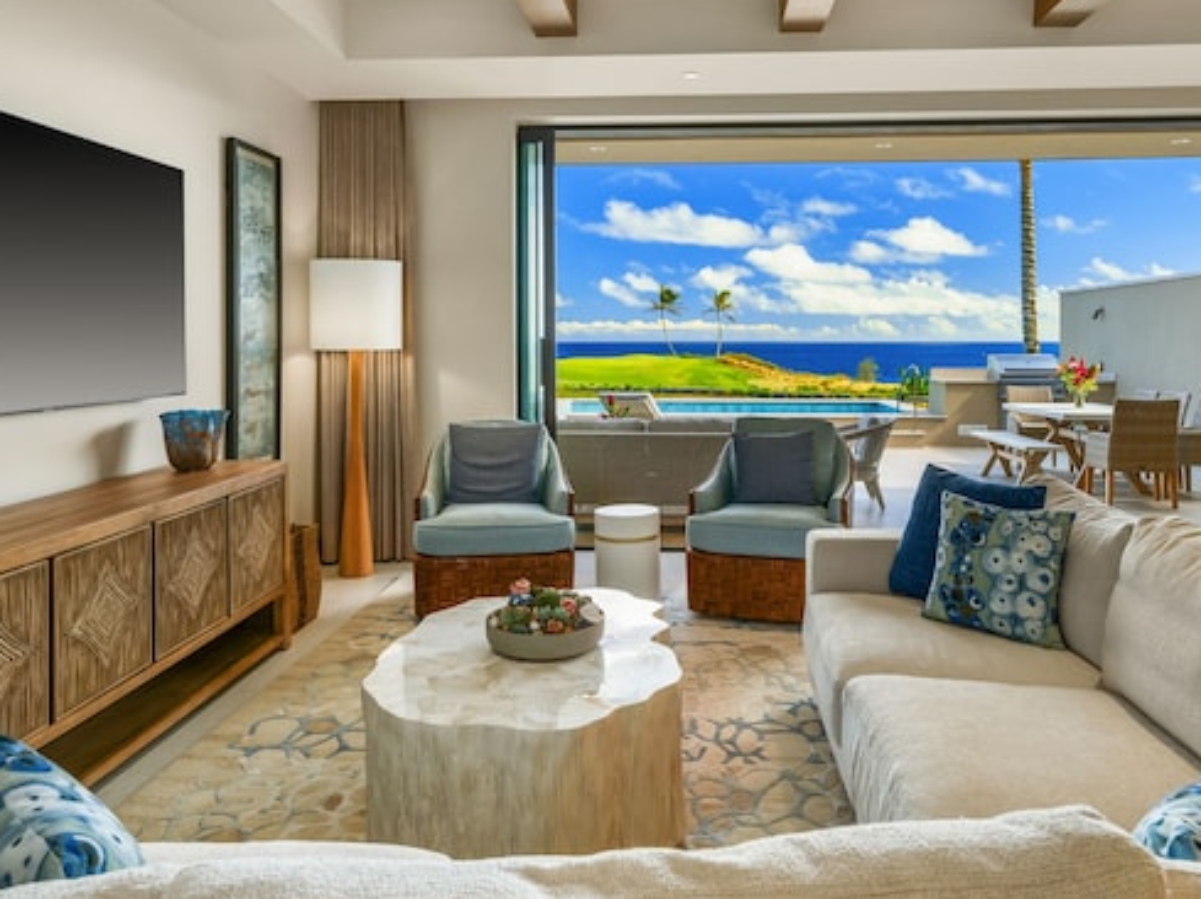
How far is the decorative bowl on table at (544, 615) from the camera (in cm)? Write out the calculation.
Opposite edges: (485, 620), (605, 620)
True size ≈ 32.7 cm
Size in pixels = 605 - 485 = 120 px
Focal length ≈ 890 px
Distance = focal length × true size / size in pixels = 890 × 32.7 / 120 = 242.5 cm
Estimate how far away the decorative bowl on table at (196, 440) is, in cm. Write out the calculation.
Opposite edges: (159, 421), (226, 421)
True size ≈ 25.4 cm
Size in pixels = 226 - 159 = 67 px
Distance = focal length × true size / size in pixels = 890 × 25.4 / 67 = 337.4 cm
